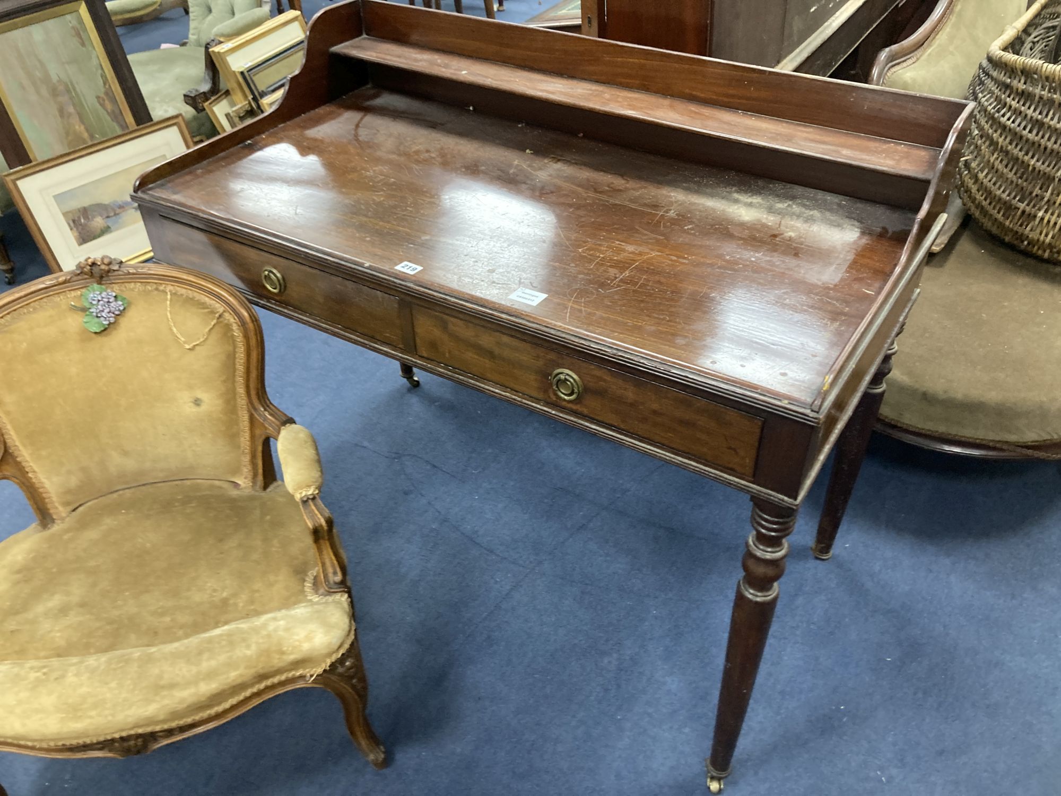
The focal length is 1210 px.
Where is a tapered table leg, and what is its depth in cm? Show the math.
Position in the image: (851, 459)
Endpoints: (817, 557), (893, 340)
Span in pixels = sqrt((893 - 817)**2 + (557 - 340)**2) = 230 px
Physical span ~ 41.7 cm
Distance = focal length * physical span / span in pixels = 1210 * 41.7 / 230 = 219.4 cm
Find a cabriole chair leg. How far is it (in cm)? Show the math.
Position in the image: (353, 702)
Endpoints: (337, 661), (375, 766)
Span in pixels = sqrt((375 - 337)**2 + (766 - 661)**2) = 112 px
Physical span ~ 18.0 cm
Distance = focal length * physical span / span in pixels = 1210 * 18.0 / 112 = 194.5 cm
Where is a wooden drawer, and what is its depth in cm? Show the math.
Position in the image: (597, 392)
Endpoints: (412, 319), (756, 447)
Span in pixels = sqrt((756 - 412)**2 + (447 - 319)**2) = 367 px
Physical span ~ 50.4 cm
Distance = focal length * physical span / span in pixels = 1210 * 50.4 / 367 = 166.2 cm
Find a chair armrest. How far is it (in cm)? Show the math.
Position in the image: (310, 502)
Endpoints: (288, 425), (337, 591)
Span in pixels = sqrt((337 - 288)**2 + (591 - 425)**2) = 173 px
Physical span ~ 26.7 cm
Distance = focal length * physical span / span in pixels = 1210 * 26.7 / 173 = 186.7 cm
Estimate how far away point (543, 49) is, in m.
2.06
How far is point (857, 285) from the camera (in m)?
1.68
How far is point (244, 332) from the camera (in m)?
1.97
